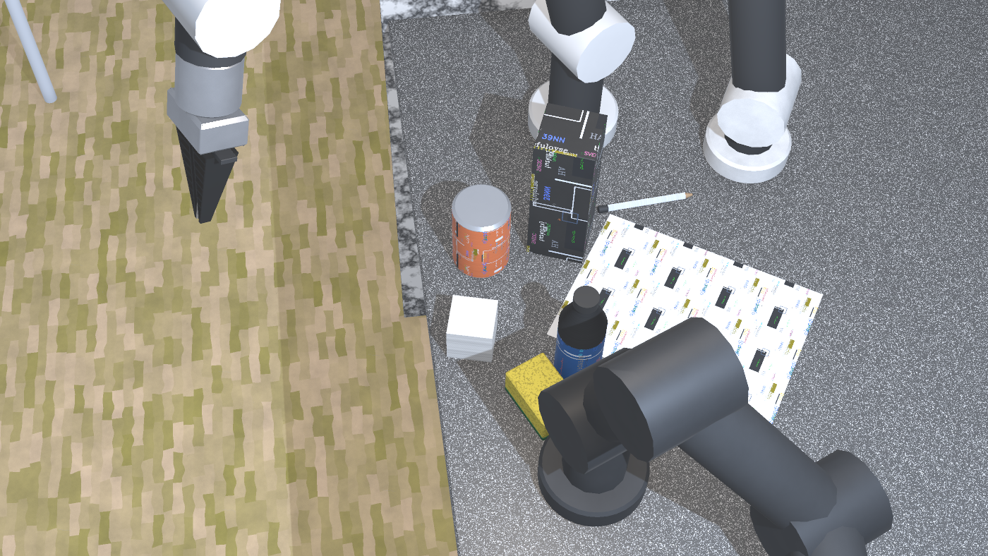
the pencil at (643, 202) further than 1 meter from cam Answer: Yes.
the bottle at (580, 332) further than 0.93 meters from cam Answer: Yes.
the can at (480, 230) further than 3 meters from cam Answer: No.
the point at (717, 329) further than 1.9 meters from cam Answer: No.
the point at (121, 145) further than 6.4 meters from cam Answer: No.
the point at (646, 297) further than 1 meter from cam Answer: Yes.
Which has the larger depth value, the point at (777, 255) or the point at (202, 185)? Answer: The point at (777, 255).
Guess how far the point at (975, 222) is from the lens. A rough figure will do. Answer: 1.7 meters.
